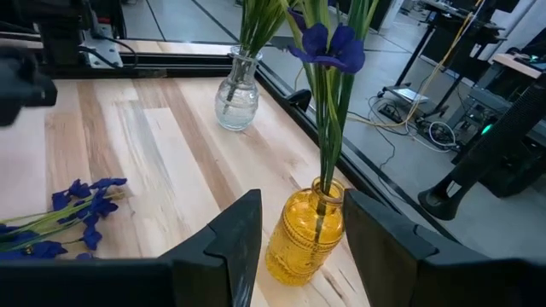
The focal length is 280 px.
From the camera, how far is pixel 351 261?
34.8 centimetres

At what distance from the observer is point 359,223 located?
91 mm

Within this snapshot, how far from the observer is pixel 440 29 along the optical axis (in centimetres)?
259.8

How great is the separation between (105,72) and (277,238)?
17.78 inches

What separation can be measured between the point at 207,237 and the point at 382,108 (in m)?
3.012

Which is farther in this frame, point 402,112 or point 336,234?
point 402,112

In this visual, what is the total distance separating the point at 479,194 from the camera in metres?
2.177

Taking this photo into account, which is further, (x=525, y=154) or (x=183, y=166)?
(x=525, y=154)

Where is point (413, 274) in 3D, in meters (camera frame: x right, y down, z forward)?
(0.031, 0.027, 0.062)

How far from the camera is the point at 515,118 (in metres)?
1.421

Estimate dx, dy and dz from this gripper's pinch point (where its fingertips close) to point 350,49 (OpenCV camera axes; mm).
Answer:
(32, -80, 52)

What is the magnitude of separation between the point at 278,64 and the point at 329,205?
2.937 metres

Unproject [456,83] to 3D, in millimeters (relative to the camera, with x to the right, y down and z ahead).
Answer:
(1766, -706, 2678)

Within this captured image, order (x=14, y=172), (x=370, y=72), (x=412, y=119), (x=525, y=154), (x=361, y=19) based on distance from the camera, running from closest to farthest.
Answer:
1. (x=361, y=19)
2. (x=14, y=172)
3. (x=525, y=154)
4. (x=412, y=119)
5. (x=370, y=72)

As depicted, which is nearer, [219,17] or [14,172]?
[14,172]

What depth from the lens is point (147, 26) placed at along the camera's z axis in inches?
114.14

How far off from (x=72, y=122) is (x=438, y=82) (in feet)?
11.197

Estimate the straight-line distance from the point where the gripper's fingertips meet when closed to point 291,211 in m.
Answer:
0.158

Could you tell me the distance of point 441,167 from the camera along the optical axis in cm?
227.8

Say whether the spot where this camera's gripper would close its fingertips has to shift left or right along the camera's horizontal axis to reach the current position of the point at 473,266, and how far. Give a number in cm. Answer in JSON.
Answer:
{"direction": "right", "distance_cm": 2.2}

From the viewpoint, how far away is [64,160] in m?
0.348

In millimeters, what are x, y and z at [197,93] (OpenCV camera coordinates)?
(-161, -124, 552)

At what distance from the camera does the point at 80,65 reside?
476 millimetres

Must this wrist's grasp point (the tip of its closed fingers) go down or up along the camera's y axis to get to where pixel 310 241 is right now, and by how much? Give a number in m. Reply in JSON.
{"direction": "down", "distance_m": 0.061}

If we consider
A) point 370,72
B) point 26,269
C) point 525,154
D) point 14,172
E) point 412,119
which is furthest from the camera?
point 370,72

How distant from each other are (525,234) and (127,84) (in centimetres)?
257.1

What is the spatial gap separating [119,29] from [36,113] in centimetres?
102.5
